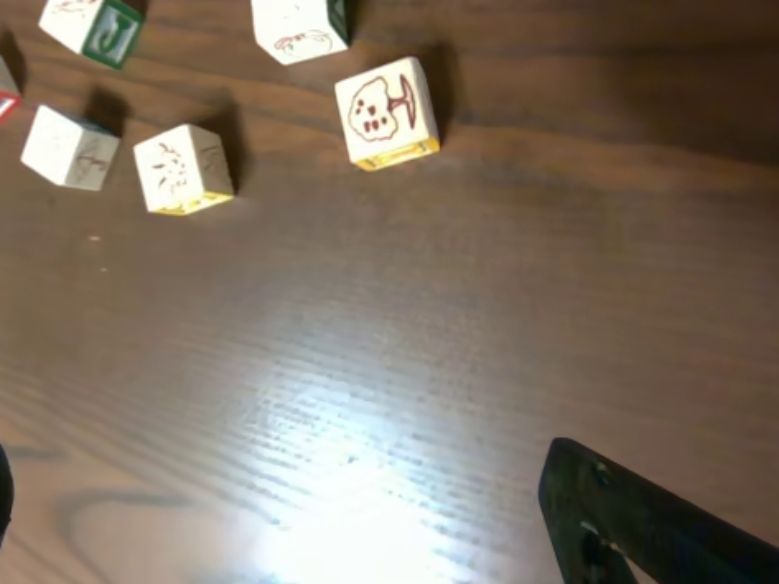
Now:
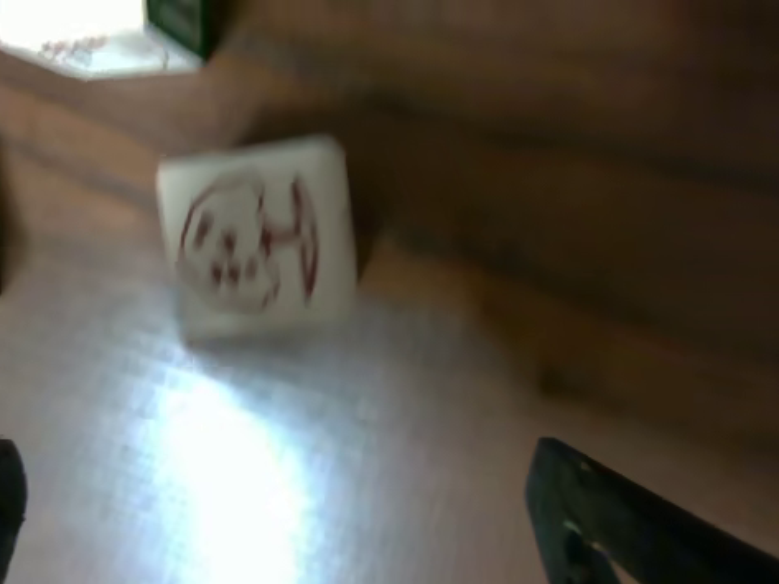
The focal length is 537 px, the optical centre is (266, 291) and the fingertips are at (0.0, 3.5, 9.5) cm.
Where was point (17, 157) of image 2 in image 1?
[247, 114]
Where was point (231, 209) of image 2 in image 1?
[372, 94]
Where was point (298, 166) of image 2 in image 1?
[402, 68]
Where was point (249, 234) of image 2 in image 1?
[381, 103]
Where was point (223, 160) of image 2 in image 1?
[365, 73]
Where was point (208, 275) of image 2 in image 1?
[363, 126]
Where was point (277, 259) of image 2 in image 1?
[396, 111]
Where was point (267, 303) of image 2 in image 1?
[393, 133]
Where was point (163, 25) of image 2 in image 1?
[332, 23]
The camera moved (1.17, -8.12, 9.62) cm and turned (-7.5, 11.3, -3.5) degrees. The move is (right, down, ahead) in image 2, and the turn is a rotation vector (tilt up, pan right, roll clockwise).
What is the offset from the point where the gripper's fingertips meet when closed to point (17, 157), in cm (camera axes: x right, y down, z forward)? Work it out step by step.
Same point in image 1: (247, 114)
Lens distortion: small
Corrected for the turn = (247, 114) rotated by (7.5, -11.3, 3.5) degrees = (149, 22)
Disparity in y = 22 - 157 = -135 px
Pixels from centre = 22 - 291 = -269 px
Depth = (focal length * move down - pixels from centre * move ahead) / disparity = (537 * (-8.12) - (-269) * 9.62) / (-135) = (-4360.44 - (-2587.78)) / (-135) = -1772.66 / (-135) = 13.1 cm
Right of the camera = (x - centre x) * depth / focal length = (17 - 266) * 13.1 / 537 = -6.1 cm
Down from the camera = (y - centre y) * depth / focal length = (157 - 291) * 13.1 / 537 = -3.3 cm
Offset = (right, down, depth) - fingertips = (-6.1, -3.3, 13.1) - (0.0, 3.5, 9.5) = (-6.1, -6.8, 3.6) cm
Between the fingers? no
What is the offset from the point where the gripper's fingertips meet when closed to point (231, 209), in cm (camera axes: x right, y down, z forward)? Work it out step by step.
Same point in image 1: (372, 94)
Lens distortion: small
Corrected for the turn = (372, 94) rotated by (7.5, -11.3, 3.5) degrees = (282, 19)
Disparity in y = 19 - 209 = -190 px
Pixels from centre = 19 - 291 = -272 px
Depth = (focal length * move down - pixels from centre * move ahead) / disparity = (537 * (-8.12) - (-272) * 9.62) / (-190) = (-4360.44 - (-2616.64)) / (-190) = -1743.8 / (-190) = 9.2 cm
Right of the camera = (x - centre x) * depth / focal length = (231 - 266) * 9.2 / 537 = -0.6 cm
Down from the camera = (y - centre y) * depth / focal length = (209 - 291) * 9.2 / 537 = -1.4 cm
Offset = (right, down, depth) - fingertips = (-0.6, -1.4, 9.2) - (0.0, 3.5, 9.5) = (-0.6, -4.9, -0.3) cm
Between the fingers? no
